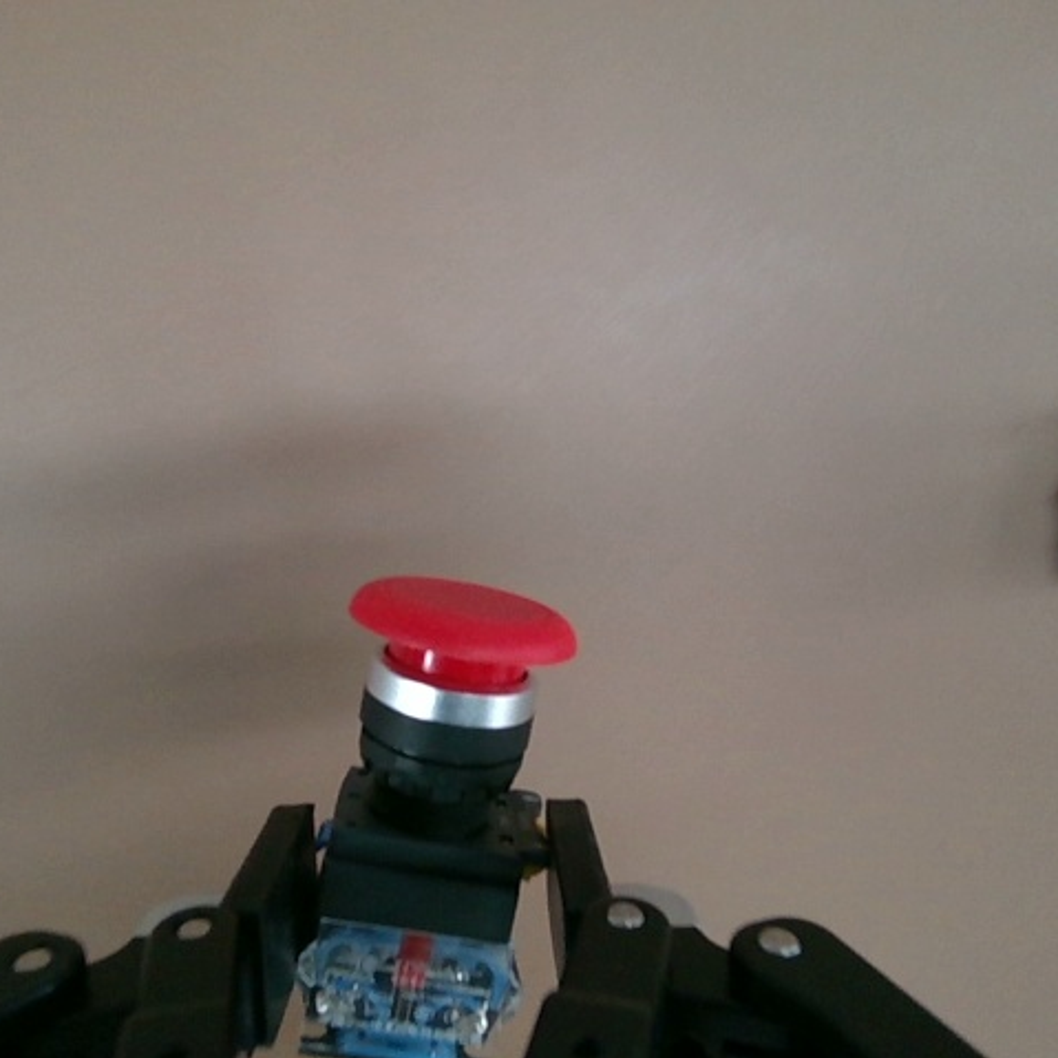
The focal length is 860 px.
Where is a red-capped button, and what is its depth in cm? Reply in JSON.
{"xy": [458, 635], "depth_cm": 13.9}
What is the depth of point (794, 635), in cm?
39.0
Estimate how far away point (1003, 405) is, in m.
0.37
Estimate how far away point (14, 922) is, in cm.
40.7
